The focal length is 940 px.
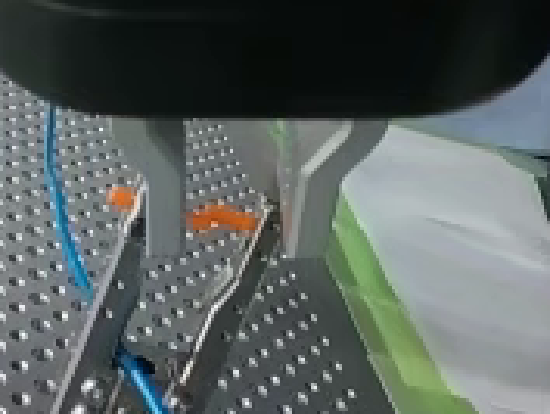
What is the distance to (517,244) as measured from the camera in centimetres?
78.7

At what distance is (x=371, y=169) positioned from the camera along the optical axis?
0.774 m

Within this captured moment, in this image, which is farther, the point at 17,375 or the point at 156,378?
the point at 17,375

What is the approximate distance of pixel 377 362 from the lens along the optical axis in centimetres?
49.3

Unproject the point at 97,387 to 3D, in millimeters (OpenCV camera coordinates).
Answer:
(-38, 38, 198)

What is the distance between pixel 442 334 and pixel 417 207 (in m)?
0.198

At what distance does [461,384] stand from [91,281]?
0.662 ft

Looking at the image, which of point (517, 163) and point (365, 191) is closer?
point (365, 191)

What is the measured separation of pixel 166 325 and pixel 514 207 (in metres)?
0.493

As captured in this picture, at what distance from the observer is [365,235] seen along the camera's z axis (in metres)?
0.632

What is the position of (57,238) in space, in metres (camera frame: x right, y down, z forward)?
(-0.111, 0.016, 0.475)

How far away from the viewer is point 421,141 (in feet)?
2.940

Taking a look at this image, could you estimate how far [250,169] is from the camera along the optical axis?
0.658 m

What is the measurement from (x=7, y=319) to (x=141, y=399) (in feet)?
0.717

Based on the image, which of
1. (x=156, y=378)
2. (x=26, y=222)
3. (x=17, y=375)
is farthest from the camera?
(x=26, y=222)

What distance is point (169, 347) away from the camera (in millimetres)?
429

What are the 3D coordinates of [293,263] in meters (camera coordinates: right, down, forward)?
(0.011, 0.032, 0.551)

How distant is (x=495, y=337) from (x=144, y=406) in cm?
41.9

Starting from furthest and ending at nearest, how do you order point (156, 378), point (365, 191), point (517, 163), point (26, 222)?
point (517, 163) → point (365, 191) → point (26, 222) → point (156, 378)

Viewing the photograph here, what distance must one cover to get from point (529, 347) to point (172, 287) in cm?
24.2

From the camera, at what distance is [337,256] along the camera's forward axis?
586 mm

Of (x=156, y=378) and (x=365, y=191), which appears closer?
(x=156, y=378)

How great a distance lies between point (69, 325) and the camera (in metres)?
0.413
